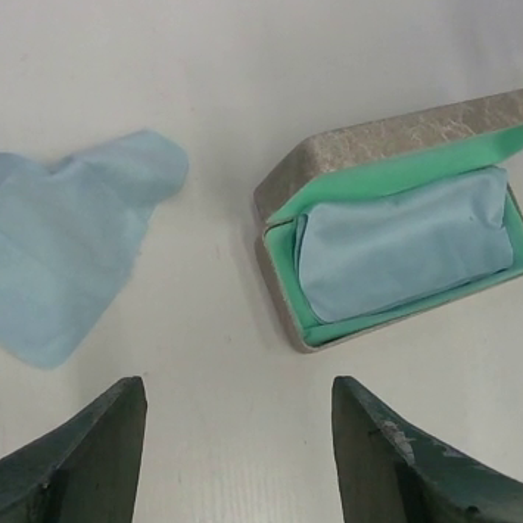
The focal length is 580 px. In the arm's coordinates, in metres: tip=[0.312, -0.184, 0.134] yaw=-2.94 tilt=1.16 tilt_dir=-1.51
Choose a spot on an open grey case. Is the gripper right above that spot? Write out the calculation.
Open grey case: pixel (414, 229)
Spot straight below the gripper: (158, 424)
Gap right in the picture ≈ 0.139 m
Gap up in the picture ≈ 0.108 m
Picture right, in the arm's axes = (cos(yaw), sin(yaw)) = (cos(-2.94), sin(-2.94)) = (-0.980, -0.200)
Picture up, in the arm's axes = (-sin(yaw), cos(yaw)) = (0.200, -0.980)
Move = gap right · picture right + gap up · picture up = 0.139 · (-0.980, -0.200) + 0.108 · (0.200, -0.980) = (-0.115, -0.134) m
New position = tip + move = (0.312, -0.184) + (-0.115, -0.134) = (0.197, -0.318) m
Length of the move = √((-0.115)² + (-0.134)²) = 0.177 m
Lined up (within 0.02 m)? 0.177 ≥ 0.02, so no
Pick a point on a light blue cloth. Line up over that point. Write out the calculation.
Light blue cloth: pixel (31, 251)
Spot straight below the gripper: (158, 424)
Gap right in the picture ≈ -0.060 m
Gap up in the picture ≈ 0.073 m
Picture right, in the arm's axes = (cos(yaw), sin(yaw)) = (cos(-2.94), sin(-2.94)) = (-0.980, -0.200)
Picture up, in the arm's axes = (-sin(yaw), cos(yaw)) = (0.200, -0.980)
Move = gap right · picture right + gap up · picture up = -0.060 · (-0.980, -0.200) + 0.073 · (0.200, -0.980) = (0.073, -0.060) m
New position = tip + move = (0.312, -0.184) + (0.073, -0.060) = (0.385, -0.244) m
Length of the move = √(0.073² + (-0.060)²) = 0.094 m
Already lined up (within 0.02 m)? 0.094 ≥ 0.02, so no
